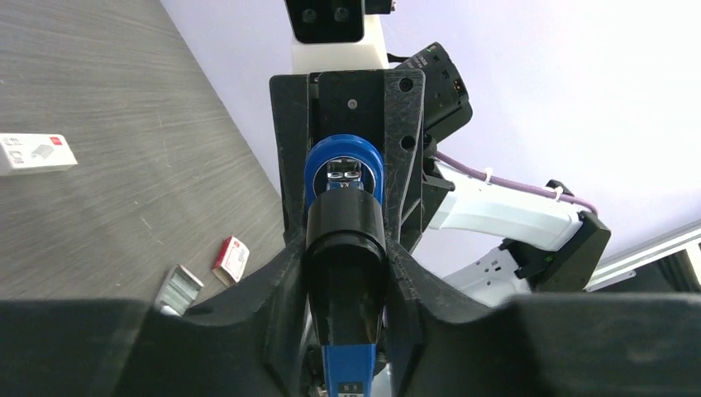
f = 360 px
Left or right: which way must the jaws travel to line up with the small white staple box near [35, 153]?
Left.
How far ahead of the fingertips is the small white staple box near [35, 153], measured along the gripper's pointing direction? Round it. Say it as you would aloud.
Five inches.
